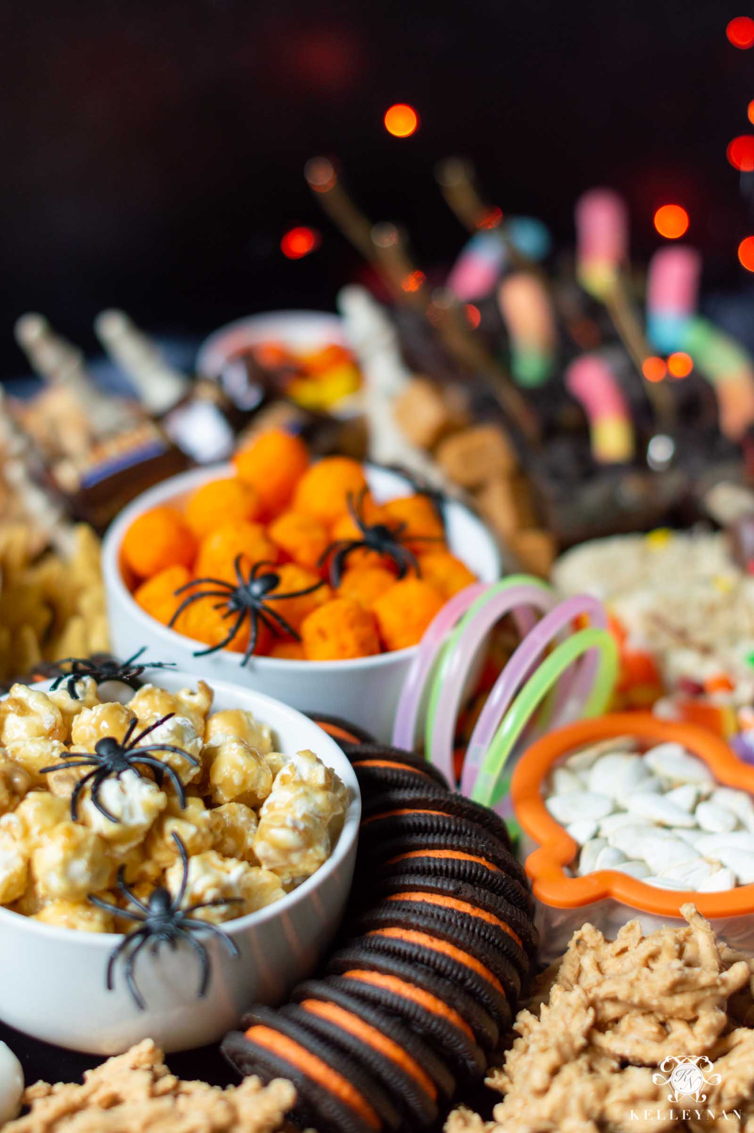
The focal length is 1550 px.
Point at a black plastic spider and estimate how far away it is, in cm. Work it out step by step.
Pixel: (163, 928)
Opposite edges: (111, 953), (238, 899)
Span in the image = √((238 - 111)² + (953 - 899)²) = 138 px
Physical span ≈ 3.2 cm
Distance = focal length · physical span / span in the image = 1550 · 3.2 / 138 = 35.9 cm
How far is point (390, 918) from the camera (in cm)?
38.7
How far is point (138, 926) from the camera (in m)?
0.365
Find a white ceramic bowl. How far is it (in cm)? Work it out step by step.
Pixel: (280, 675)
Opposite edges: (110, 607), (495, 580)
Span in the image = √((495 - 110)² + (607 - 580)²) = 386 px
Physical span ≈ 11.4 cm
Distance = focal length · physical span / span in the image = 1550 · 11.4 / 386 = 45.8 cm
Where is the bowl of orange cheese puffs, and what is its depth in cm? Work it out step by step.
Pixel: (290, 576)
Opposite edges: (103, 565), (495, 579)
Span in the image = √((495 - 103)² + (579 - 565)²) = 392 px
Physical span ≈ 12.2 cm
Distance = focal length · physical span / span in the image = 1550 · 12.2 / 392 = 48.2 cm
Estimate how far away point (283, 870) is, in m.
0.378
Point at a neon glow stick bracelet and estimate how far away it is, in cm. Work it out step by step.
Pixel: (466, 654)
Opposite edges: (425, 754), (518, 575)
Span in the image = √((518 - 425)² + (754 - 575)²) = 202 px
Physical span ≈ 5.9 cm
Distance = focal length · physical span / span in the image = 1550 · 5.9 / 202 = 45.3 cm
